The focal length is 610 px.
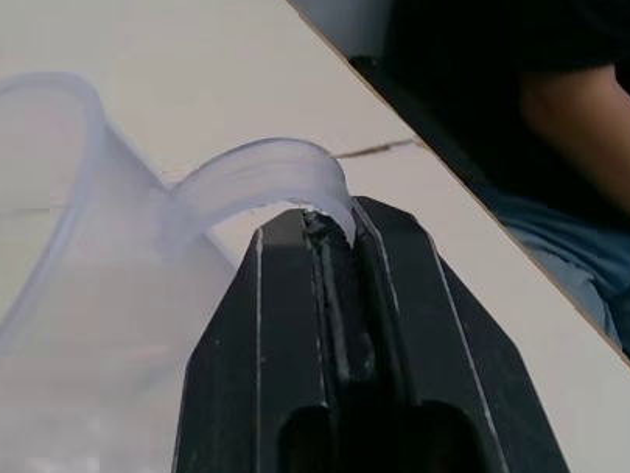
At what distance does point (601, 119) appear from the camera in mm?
624

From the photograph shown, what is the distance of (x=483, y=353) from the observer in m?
0.062

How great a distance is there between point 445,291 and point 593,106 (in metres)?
0.629

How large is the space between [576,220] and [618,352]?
0.454 m

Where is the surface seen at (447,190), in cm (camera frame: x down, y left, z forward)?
(-2.9, -8.4, 39.1)

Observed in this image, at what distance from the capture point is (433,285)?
0.068 metres

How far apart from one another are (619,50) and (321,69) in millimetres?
305

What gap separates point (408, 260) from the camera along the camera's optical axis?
70 millimetres

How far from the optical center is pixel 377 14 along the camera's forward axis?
835 mm

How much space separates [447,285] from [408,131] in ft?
1.300

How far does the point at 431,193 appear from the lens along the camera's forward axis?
0.384 meters

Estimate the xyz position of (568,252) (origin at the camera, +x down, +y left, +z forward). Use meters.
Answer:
(0.019, -0.291, 0.707)

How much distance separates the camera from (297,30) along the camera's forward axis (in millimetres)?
561

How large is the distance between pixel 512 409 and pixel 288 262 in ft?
0.092

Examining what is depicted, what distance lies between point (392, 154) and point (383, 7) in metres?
0.494

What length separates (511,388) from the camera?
6.1 centimetres

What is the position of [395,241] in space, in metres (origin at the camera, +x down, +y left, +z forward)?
(0.001, -0.010, 0.073)

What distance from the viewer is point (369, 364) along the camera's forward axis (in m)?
0.063
